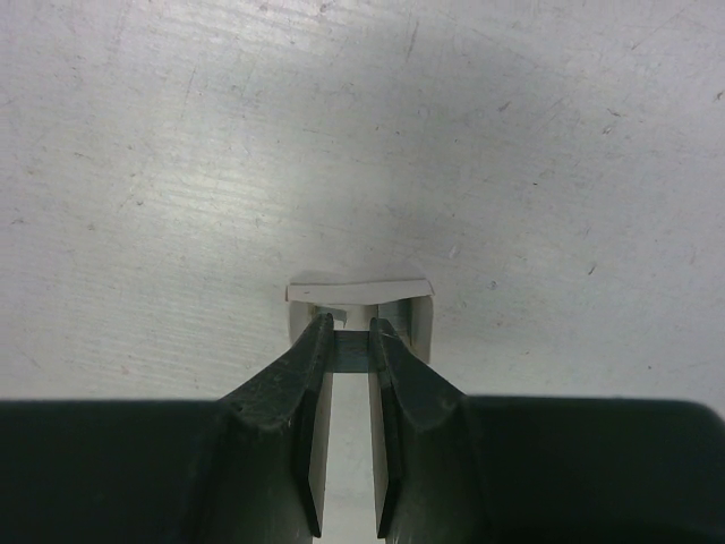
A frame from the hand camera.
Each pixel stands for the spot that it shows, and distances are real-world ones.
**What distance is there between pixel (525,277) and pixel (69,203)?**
About 16.5 centimeters

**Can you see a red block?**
No

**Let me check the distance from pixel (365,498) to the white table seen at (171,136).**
About 18.3 centimeters

